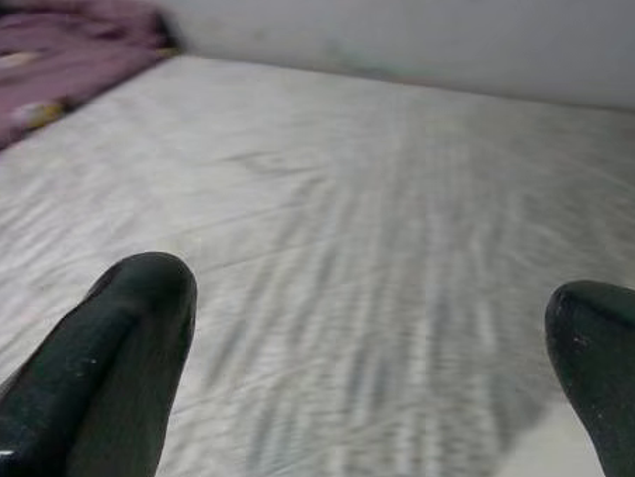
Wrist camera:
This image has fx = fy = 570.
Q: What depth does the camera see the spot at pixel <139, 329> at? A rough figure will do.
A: 76 mm
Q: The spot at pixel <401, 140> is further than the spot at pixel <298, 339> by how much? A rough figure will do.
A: 477 mm
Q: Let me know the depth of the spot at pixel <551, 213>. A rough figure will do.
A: 897 mm
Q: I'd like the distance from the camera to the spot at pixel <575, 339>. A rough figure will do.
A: 92 mm
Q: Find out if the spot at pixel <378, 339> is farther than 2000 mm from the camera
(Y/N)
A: N
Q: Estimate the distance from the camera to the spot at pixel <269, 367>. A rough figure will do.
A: 585 mm
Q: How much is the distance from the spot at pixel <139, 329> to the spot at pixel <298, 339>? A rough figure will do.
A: 556 mm
